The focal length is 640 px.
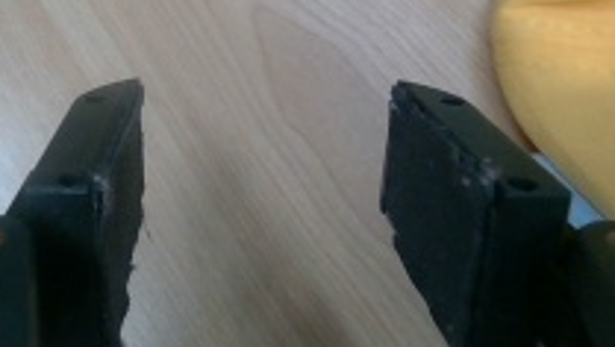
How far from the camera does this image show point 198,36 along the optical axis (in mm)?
164

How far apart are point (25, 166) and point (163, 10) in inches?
2.17

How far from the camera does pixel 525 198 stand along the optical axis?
0.08 metres

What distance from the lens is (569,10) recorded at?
16.8 cm

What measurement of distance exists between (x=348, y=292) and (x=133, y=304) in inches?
1.85

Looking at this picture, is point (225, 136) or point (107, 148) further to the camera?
point (225, 136)

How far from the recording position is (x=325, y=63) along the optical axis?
16.4 cm

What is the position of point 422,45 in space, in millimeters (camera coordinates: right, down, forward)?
(28, -33, 167)

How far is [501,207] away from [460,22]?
105mm

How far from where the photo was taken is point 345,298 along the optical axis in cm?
14.5

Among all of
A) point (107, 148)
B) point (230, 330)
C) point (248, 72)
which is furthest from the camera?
point (248, 72)

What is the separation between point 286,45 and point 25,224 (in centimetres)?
10.7

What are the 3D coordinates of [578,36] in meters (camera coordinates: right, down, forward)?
(0.065, -0.034, 0.167)

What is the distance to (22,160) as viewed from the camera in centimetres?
15.0

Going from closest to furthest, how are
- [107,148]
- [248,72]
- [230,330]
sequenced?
1. [107,148]
2. [230,330]
3. [248,72]

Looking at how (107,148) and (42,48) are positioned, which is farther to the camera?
(42,48)

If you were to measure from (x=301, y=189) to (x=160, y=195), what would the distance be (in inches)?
1.31

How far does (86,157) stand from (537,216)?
52 mm

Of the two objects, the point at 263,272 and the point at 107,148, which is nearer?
the point at 107,148

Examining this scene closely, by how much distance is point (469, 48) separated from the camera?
168 millimetres

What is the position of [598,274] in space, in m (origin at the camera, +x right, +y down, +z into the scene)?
(0.028, 0.010, 0.070)

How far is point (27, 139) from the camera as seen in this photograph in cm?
15.1

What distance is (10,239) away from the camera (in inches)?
2.57
